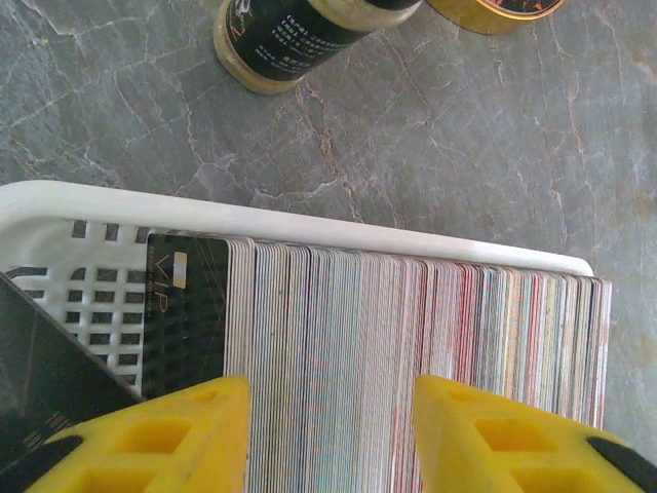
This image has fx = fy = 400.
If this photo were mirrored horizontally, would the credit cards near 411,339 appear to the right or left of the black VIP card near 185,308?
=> left
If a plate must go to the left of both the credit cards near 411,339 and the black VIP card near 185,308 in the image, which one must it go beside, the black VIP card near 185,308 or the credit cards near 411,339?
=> the black VIP card
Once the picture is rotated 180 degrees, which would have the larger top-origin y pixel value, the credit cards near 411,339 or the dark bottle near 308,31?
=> the dark bottle
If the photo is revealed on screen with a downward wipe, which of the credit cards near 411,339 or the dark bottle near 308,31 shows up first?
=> the dark bottle
